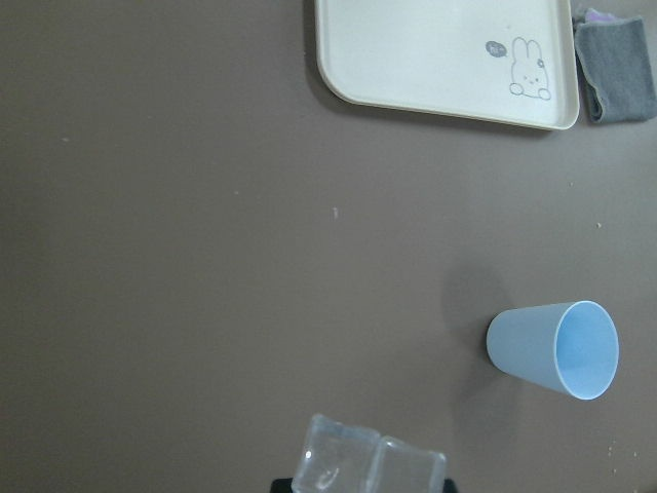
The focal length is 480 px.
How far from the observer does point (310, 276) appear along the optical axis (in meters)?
0.364

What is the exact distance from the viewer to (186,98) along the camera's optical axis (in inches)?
13.16

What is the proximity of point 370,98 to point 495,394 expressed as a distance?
287mm

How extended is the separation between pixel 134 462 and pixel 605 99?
1.880 feet

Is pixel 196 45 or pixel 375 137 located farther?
pixel 375 137

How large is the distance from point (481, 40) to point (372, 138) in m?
0.173

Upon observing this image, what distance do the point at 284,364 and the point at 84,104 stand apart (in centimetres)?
22.0

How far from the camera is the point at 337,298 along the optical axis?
0.373 meters

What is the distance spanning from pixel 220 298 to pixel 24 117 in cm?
16.4

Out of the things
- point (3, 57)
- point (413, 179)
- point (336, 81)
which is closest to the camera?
point (3, 57)

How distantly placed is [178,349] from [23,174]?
143 millimetres

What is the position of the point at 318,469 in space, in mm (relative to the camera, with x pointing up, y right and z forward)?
(-75, -3, 163)

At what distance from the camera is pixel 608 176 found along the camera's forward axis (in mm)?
538

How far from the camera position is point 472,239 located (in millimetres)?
441

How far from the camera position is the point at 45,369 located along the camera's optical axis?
282 millimetres

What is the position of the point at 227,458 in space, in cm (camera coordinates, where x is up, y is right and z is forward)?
(-14.2, -6.9, 32.4)

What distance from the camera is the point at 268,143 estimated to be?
0.359m

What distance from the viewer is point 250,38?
0.360 metres

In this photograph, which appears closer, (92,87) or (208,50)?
(92,87)

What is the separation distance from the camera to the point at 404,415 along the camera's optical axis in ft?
1.282

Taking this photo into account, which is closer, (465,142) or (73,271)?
(73,271)

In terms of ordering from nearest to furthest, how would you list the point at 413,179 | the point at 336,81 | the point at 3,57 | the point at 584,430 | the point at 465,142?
the point at 3,57 → the point at 336,81 → the point at 413,179 → the point at 465,142 → the point at 584,430

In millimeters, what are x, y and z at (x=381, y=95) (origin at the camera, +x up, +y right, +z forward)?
(131, 45, 407)
